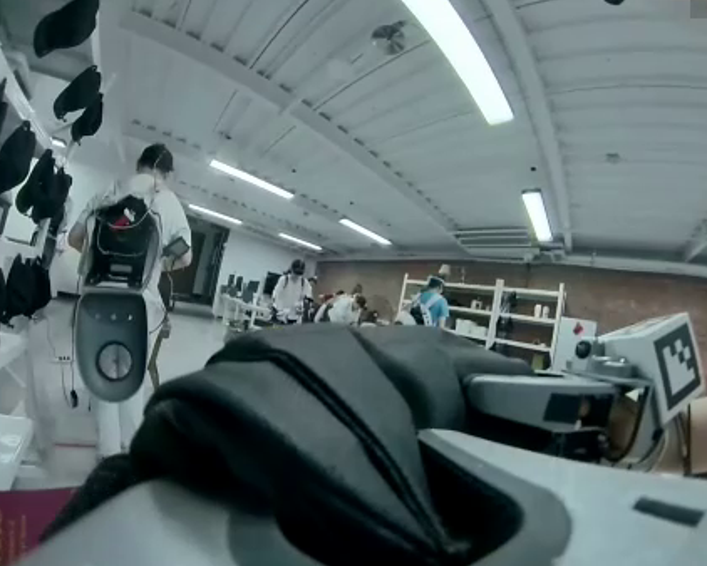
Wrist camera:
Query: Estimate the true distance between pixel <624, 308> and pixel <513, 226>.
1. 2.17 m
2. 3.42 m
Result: 1
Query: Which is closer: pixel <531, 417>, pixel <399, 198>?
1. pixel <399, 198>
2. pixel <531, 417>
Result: 2
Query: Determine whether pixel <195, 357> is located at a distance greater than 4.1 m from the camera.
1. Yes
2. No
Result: 2
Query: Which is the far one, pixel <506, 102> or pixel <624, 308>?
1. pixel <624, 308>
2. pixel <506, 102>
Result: 1
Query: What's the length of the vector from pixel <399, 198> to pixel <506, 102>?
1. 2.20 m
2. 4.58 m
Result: 1
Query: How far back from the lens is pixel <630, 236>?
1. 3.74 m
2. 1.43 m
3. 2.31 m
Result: 3
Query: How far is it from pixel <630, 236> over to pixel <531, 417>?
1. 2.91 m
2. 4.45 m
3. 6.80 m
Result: 2
